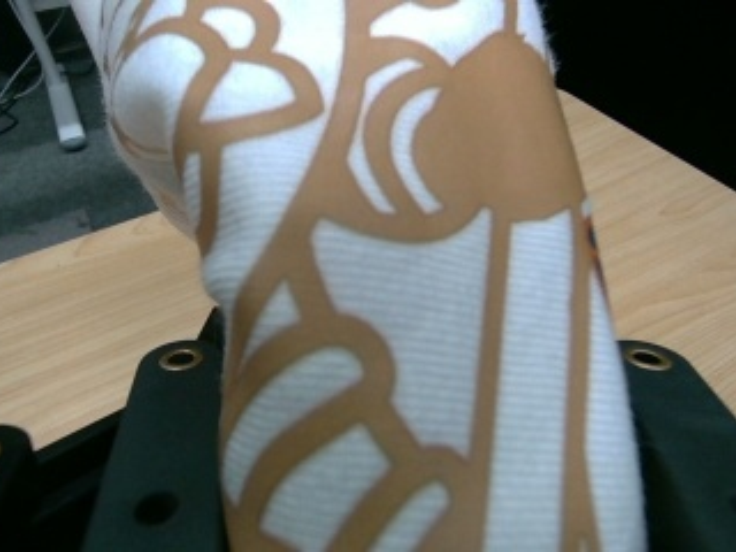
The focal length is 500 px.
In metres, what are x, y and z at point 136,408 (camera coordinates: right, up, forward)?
(-0.034, -0.019, 0.071)

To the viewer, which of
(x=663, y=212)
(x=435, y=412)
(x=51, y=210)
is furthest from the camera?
(x=51, y=210)

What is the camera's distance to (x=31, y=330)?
296 millimetres

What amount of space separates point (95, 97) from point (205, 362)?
1916 millimetres

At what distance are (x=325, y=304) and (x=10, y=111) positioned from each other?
79.31 inches

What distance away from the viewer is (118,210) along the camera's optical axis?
1.299 meters

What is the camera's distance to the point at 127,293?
319 mm

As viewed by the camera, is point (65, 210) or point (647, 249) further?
point (65, 210)

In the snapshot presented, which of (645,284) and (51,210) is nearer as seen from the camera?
(645,284)

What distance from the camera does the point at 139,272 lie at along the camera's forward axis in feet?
1.086

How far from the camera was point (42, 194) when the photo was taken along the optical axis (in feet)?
4.354

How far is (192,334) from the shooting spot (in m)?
0.300

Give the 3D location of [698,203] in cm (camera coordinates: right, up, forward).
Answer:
(26.3, 5.8, 41.0)

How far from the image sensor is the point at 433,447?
2.11 inches

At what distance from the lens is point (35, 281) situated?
12.60 inches

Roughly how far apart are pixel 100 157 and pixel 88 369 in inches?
54.62

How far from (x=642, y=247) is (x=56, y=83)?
1.805m
